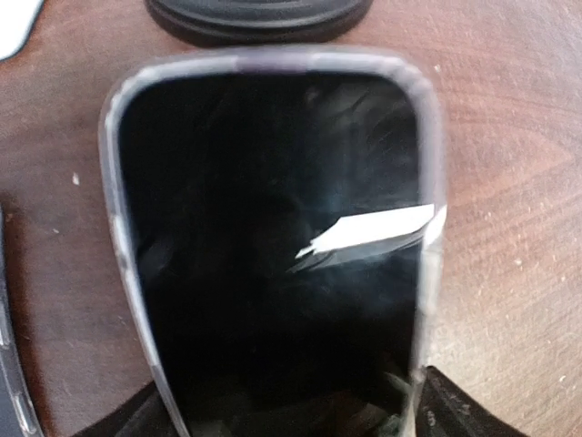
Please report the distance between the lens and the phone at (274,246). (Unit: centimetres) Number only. 9.6
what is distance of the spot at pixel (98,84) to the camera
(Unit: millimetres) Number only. 97
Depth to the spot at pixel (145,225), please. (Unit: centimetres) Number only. 9.3
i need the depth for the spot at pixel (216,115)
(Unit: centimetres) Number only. 9.8
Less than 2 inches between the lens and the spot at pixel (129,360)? no
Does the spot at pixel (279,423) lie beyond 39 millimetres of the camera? yes
